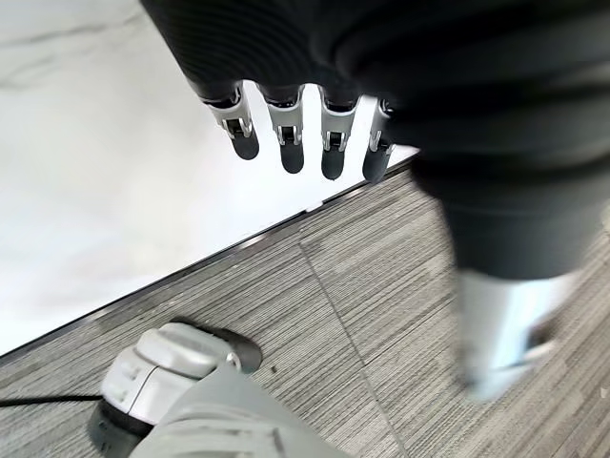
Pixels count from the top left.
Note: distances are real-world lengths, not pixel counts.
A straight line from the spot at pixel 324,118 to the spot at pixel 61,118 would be 0.195 m long.
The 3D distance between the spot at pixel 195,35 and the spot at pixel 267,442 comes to 0.219 m.
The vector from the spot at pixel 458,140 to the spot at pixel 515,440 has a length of 0.958 m.
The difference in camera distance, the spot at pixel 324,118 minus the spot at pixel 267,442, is -0.050 m.
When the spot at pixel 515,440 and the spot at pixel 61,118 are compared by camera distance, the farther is the spot at pixel 515,440.
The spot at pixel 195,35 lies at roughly 0.065 m from the camera.
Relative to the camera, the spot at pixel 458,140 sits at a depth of 0.062 m.
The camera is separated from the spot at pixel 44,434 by 0.480 m.
